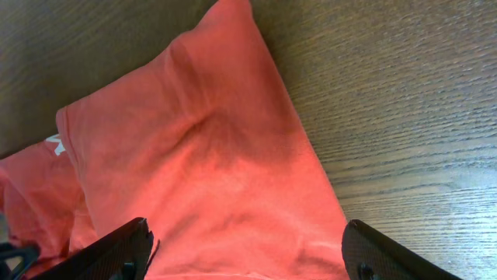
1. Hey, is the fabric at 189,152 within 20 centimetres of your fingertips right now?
Yep.
